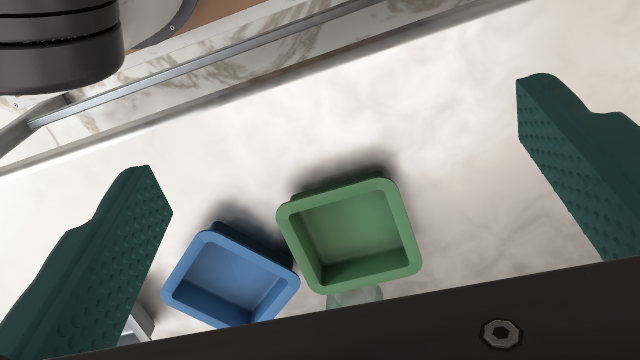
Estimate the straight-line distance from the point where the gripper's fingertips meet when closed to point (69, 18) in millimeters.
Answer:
257

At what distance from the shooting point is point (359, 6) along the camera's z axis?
1.12 metres

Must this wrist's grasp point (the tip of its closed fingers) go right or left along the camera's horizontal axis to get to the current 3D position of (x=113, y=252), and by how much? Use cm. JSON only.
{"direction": "left", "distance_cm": 5.6}

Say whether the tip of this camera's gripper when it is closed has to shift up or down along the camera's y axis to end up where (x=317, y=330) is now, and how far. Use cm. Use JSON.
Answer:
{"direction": "down", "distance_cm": 2.8}

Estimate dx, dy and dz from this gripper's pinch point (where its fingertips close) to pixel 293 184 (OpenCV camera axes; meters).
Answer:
(-0.040, 0.015, 0.551)

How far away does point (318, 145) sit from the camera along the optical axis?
66.9cm

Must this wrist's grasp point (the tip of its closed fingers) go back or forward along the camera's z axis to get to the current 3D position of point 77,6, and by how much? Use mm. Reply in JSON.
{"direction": "forward", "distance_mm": 173}

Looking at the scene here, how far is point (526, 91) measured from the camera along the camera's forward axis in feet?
0.43

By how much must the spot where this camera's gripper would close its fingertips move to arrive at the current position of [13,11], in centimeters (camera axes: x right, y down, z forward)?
(-19.0, -9.4, 15.1)

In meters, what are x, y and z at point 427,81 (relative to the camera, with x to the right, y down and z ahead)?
(0.133, -0.122, 0.615)

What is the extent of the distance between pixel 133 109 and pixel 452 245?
1.13 m

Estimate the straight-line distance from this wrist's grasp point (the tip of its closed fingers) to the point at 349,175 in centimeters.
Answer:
53.9

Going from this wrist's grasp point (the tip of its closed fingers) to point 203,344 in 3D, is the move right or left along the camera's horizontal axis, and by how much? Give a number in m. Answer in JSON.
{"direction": "left", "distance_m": 0.019}

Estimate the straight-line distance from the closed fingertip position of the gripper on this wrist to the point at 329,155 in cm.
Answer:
52.4

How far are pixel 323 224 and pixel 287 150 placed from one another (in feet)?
0.42

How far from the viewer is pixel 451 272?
2.515ft

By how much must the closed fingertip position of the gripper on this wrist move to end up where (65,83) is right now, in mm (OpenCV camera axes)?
(-176, -57, 187)

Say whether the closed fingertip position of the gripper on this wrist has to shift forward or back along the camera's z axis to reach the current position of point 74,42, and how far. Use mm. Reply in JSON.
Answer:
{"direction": "forward", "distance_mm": 181}

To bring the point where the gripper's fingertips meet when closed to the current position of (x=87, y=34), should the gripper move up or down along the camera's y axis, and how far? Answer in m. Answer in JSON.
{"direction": "up", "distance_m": 0.091}

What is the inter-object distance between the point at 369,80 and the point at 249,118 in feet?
0.54
